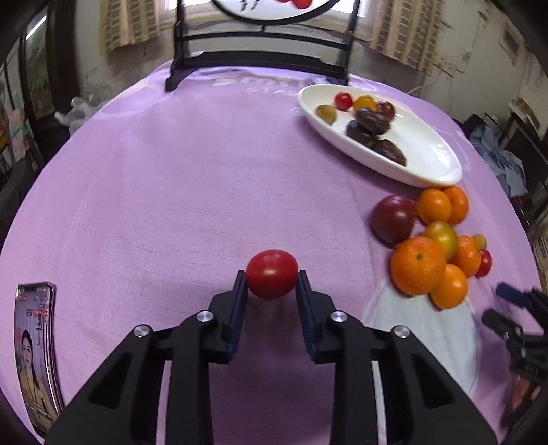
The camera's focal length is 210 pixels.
Prompt: Give me the depth of point column 335, row 304.
Response: 5.0 inches.

Prompt: What is the distance between the camera and point column 324, row 319?
Response: 3.0 inches.

Prompt: Looking at this photo, what's the depth of point column 285, row 285?
Response: 4.1 inches.

Prompt: So how far away from us is point column 275, row 374 in this picture?
Response: 3.9 inches.

Prompt: What's the camera depth reading for point column 418, row 226?
Response: 6.7 inches.

Prompt: Could you check which is nearer to the camera, point column 109, row 123 or point column 361, row 120?
Response: Point column 361, row 120.

